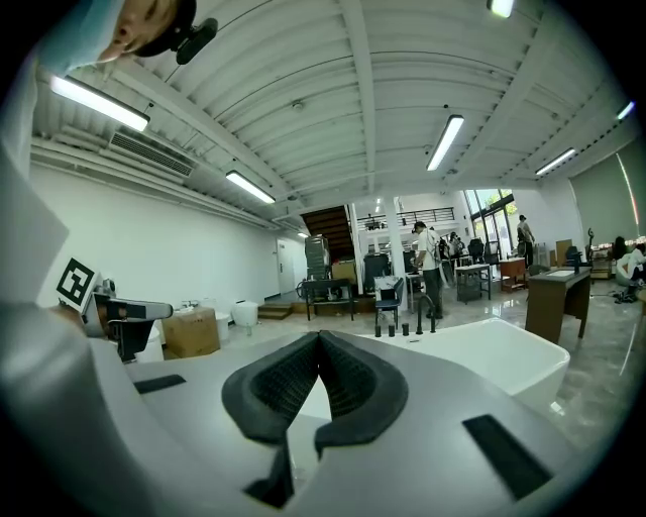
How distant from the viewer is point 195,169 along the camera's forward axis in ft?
5.976

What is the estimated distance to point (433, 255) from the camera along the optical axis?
6.972 feet

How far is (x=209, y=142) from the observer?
56.99 inches

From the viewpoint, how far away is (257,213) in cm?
379.7

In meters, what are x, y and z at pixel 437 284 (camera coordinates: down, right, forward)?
(0.506, 1.874, 2.111)

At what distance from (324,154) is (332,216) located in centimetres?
208.8

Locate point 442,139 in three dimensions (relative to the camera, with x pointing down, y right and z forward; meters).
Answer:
(-1.401, 1.483, 1.319)

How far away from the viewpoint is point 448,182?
2.679m

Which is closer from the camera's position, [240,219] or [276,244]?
[240,219]

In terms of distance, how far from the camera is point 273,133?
62.87 inches

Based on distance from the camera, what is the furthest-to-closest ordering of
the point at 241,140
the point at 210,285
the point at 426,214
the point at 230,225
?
the point at 426,214
the point at 230,225
the point at 210,285
the point at 241,140

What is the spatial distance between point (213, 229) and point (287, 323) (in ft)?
8.136

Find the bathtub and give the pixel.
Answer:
[494,358]

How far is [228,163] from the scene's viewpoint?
6.286 ft

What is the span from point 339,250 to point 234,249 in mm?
2753

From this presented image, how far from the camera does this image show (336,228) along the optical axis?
426.5cm

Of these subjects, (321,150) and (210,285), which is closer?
(321,150)

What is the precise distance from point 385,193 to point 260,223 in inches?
122.51
